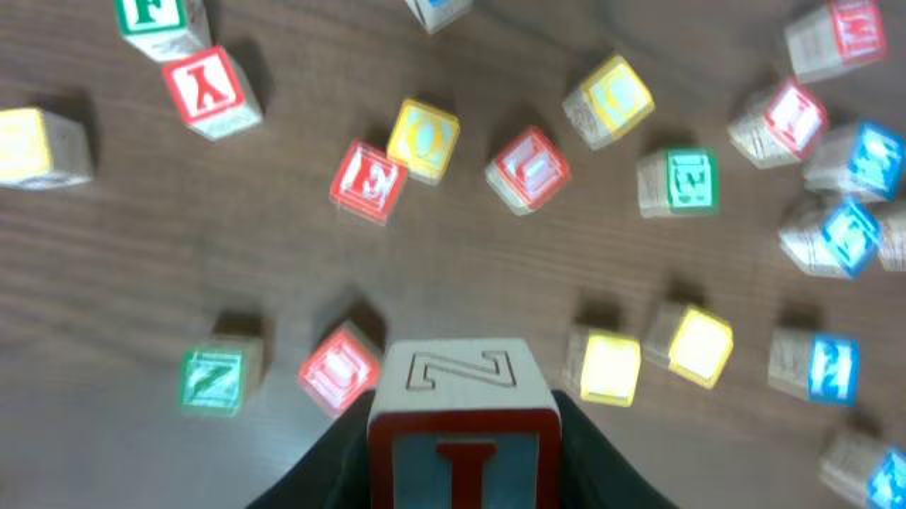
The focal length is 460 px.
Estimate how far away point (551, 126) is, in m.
0.27
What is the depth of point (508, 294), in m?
0.27
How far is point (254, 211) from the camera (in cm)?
25.1
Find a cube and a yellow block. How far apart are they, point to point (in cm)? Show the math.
Cube: at (609, 105), depth ≈ 23.8 cm
Yellow block: at (426, 132), depth ≈ 22.9 cm
Difference across the image ≈ 9.6 cm
Depth difference = 23.8 - 22.9 = 0.9 cm
Distance = √(difference across the image² + depth difference²) = √(9.6² + 0.9²) = 9.6 cm
